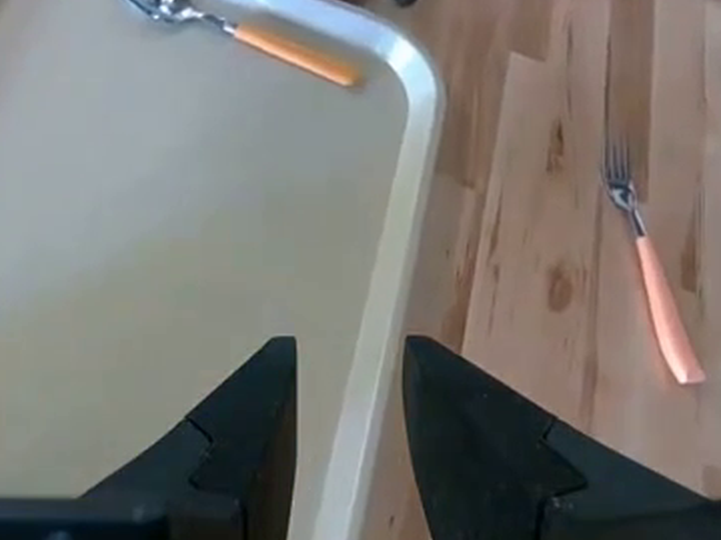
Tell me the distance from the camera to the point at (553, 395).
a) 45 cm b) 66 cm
a)
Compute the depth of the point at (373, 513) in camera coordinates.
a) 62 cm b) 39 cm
b)
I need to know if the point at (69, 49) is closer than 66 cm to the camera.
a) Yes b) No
a)
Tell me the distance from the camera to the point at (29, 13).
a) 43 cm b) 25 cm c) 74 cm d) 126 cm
a)
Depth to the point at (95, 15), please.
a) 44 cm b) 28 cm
a)
